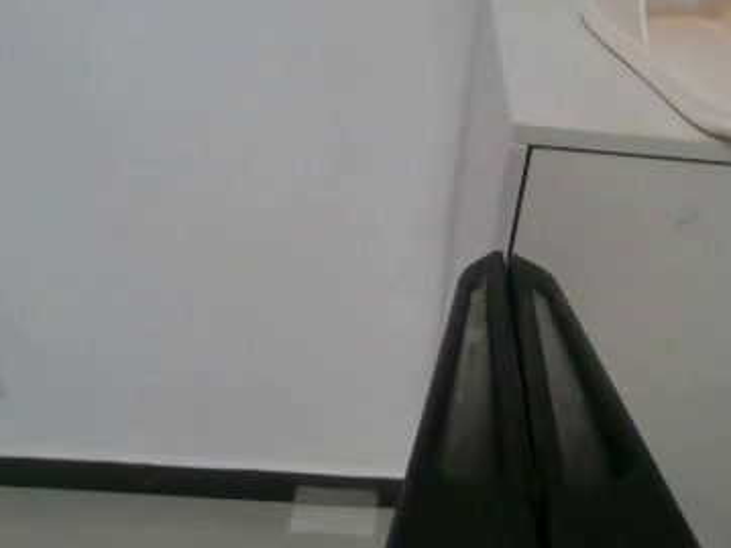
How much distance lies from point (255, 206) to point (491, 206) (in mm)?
410

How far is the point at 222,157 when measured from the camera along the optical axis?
2.292 ft

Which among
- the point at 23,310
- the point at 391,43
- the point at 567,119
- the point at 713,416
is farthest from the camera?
the point at 23,310

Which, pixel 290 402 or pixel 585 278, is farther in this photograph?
pixel 290 402

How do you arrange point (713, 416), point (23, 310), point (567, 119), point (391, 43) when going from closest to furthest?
point (567, 119), point (713, 416), point (391, 43), point (23, 310)

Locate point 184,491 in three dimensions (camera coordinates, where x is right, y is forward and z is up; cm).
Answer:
(-27.6, 103.1, -33.4)

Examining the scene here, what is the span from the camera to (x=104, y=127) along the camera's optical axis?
27.19 inches

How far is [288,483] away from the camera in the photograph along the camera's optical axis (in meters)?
1.012

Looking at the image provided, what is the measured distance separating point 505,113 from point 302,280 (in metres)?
0.473

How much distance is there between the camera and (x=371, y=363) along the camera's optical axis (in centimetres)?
85.3

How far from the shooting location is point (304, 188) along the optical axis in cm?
70.9

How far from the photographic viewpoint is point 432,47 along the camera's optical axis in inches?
24.01

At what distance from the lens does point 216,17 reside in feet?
2.038

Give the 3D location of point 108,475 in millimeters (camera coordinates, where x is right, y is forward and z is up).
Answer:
(-380, 1017, -302)

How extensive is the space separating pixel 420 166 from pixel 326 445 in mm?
473

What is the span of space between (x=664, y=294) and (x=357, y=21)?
0.385m

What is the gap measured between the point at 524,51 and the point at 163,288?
21.70 inches

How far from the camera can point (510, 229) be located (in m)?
0.350

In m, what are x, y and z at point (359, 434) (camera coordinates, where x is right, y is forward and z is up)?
(-0.009, 0.942, -0.231)

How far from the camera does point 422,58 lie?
61.6 cm

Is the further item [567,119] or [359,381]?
[359,381]

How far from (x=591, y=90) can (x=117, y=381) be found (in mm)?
757

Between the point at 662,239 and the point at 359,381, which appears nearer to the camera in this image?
the point at 662,239
